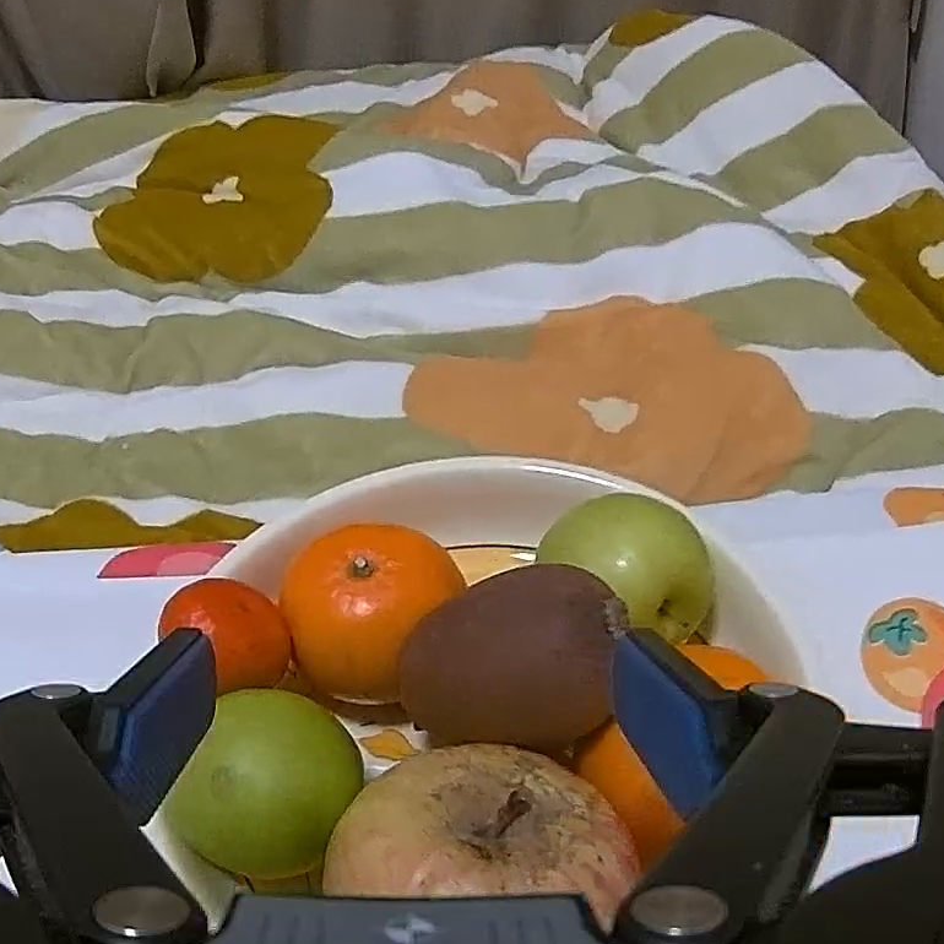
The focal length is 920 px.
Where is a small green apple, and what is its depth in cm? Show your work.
Location: (627, 541)
Opposite edges: (570, 510), (711, 606)
Apparent size = √((711 − 570)² + (606 − 510)²) = 171 px
Actual size ≈ 5.2 cm
Distance = focal length × actual size / apparent size = 920 × 5.2 / 171 = 28.0 cm
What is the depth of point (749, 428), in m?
0.603
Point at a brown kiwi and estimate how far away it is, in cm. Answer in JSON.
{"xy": [511, 662], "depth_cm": 22.0}
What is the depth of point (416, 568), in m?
0.267
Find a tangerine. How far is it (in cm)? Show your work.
Location: (245, 629)
Opposite edges: (184, 587), (279, 681)
Apparent size = √((279 − 184)² + (681 − 587)²) = 134 px
Actual size ≈ 3.8 cm
Distance = focal length × actual size / apparent size = 920 × 3.8 / 134 = 26.1 cm
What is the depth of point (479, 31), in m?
1.197
